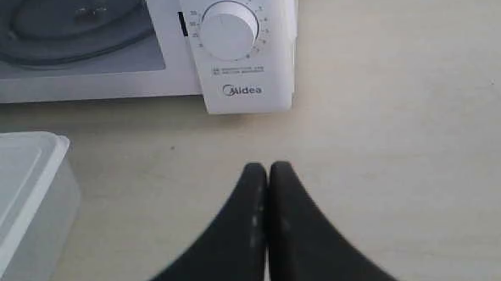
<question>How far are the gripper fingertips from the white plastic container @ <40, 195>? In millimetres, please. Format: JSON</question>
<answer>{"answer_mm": 233}</answer>
